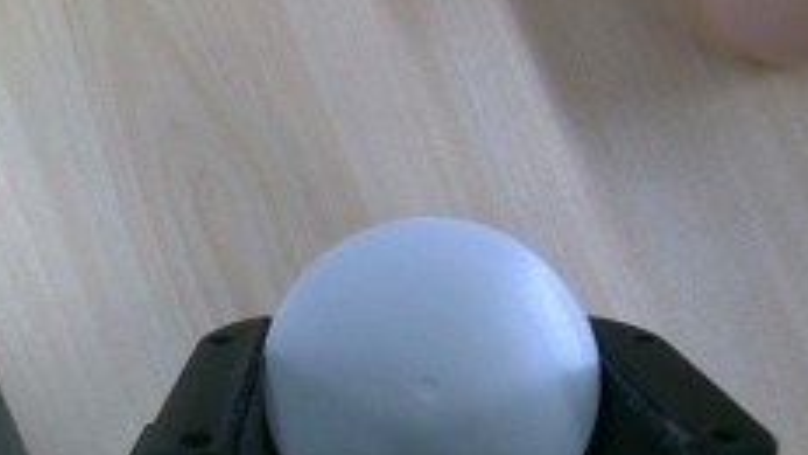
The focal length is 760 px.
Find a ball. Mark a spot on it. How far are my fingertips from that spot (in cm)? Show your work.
Where the fingertips would meet: at (415, 376), depth ~ 11.2 cm
Ball: at (431, 348), depth ~ 8.8 cm
Forward = object depth - fingertip depth = 8.8 - 11.2 = -2.4 cm
Right of the fingertips ~ 0.0 cm
Down from the fingertips ~ -0.5 cm
Total distance = sqrt(forward**2 + right**2 + down**2) = sqrt((-2.4)**2 + 0.0**2 + (-0.5)**2) = 2.5 cm
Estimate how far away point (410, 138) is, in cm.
18.2
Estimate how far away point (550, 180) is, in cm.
17.9
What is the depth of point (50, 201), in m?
0.195
